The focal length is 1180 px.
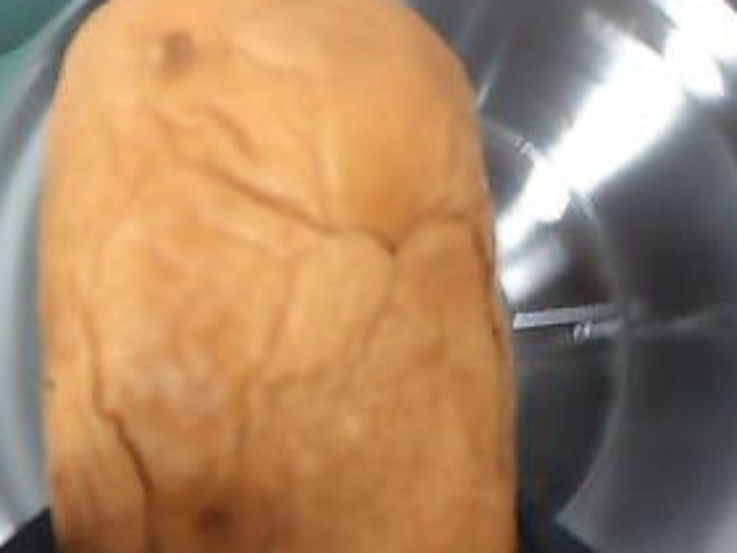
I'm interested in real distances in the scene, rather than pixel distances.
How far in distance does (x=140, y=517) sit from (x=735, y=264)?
0.152m

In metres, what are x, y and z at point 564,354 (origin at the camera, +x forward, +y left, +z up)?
(0.253, -0.041, -0.016)

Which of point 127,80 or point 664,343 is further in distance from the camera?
point 664,343

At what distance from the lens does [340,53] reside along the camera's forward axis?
118mm

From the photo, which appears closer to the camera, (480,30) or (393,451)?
(393,451)

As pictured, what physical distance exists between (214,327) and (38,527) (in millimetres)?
29

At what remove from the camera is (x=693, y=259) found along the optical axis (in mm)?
233

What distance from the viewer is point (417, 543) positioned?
0.347ft

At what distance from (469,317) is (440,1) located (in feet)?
0.421

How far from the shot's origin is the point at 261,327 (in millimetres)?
105

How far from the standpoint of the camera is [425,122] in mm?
118

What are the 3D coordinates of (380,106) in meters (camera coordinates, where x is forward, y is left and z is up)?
(0.116, -0.001, 0.017)

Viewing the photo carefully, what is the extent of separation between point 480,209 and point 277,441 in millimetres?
33

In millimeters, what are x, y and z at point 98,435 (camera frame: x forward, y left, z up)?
(105, 24, -14)

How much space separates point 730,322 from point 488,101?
0.063 m

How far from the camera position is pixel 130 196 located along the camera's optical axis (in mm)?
110

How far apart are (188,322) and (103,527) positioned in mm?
20

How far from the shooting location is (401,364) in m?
0.108

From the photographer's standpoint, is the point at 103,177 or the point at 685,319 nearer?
the point at 103,177

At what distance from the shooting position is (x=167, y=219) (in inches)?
4.26

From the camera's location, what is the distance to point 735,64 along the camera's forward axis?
0.688ft
